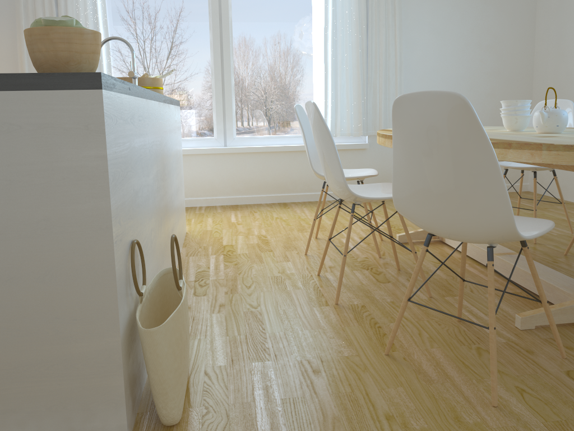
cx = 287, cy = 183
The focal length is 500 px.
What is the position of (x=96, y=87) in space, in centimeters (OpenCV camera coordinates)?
(-45, -23, 116)

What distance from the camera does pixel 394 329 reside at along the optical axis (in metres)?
1.72

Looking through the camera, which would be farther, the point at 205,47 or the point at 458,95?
the point at 205,47

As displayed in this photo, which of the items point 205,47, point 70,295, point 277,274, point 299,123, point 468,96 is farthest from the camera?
point 468,96

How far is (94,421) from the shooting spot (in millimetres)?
1269

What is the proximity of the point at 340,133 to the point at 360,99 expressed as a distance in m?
0.36

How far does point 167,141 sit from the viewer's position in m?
2.59

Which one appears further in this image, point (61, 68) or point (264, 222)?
point (264, 222)

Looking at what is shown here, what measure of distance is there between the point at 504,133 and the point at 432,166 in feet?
3.73

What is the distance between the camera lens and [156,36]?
14.7 ft

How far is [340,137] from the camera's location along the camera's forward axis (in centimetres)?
481

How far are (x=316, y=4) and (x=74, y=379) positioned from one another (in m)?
4.11

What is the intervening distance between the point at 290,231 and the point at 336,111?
5.04ft

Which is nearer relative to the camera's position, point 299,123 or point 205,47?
point 299,123

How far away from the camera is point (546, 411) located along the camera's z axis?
55.0 inches

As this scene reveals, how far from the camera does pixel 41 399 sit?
48.9 inches

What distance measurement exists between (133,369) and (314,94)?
369 cm

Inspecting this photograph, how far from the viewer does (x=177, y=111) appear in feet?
10.7

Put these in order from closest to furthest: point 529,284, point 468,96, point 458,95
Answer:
point 458,95
point 529,284
point 468,96

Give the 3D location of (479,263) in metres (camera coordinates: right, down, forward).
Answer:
(1.07, 0.44, 2.75)

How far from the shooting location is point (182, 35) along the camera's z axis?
4518 mm

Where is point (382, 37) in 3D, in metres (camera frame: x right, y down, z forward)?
(0.88, -1.35, 4.59)

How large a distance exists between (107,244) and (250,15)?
3.77 meters
